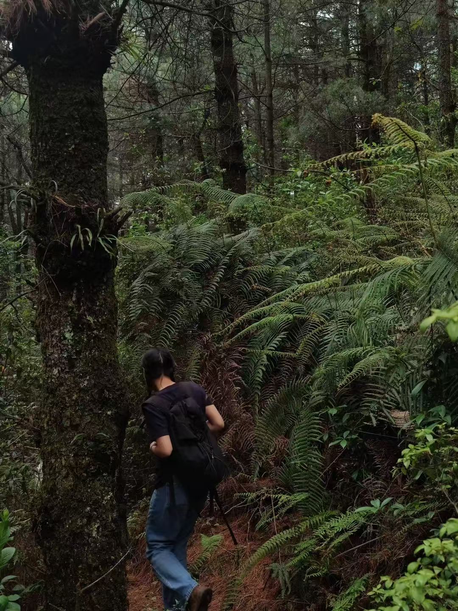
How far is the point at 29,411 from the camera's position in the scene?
5.04 m

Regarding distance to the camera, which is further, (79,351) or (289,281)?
(289,281)

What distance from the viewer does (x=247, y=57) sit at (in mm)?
12500

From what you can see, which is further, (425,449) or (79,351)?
(79,351)

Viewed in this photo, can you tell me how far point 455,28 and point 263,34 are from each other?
5527mm

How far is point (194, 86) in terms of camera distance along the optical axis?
8141 mm

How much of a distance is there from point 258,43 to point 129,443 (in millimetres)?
8293

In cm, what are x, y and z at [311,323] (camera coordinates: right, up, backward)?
(83, -18, -511)

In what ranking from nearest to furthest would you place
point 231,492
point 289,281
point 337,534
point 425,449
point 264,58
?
point 425,449 → point 337,534 → point 231,492 → point 289,281 → point 264,58

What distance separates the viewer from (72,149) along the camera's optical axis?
3.53 meters

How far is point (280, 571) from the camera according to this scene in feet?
11.1

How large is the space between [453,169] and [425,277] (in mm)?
1526

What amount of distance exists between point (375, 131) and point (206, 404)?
910 cm

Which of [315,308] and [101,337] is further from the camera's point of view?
[315,308]

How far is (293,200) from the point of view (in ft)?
25.7

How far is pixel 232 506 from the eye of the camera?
14.6 feet

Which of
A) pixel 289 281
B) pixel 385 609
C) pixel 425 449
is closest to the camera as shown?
pixel 385 609

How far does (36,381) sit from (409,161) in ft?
18.7

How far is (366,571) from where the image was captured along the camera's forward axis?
3.08 meters

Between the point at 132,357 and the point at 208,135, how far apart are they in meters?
6.07

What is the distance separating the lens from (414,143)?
121 inches

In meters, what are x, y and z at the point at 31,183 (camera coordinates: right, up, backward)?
(-1.40, 0.87, -3.60)

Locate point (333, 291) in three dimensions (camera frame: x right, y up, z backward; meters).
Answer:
(1.02, 0.13, -4.93)
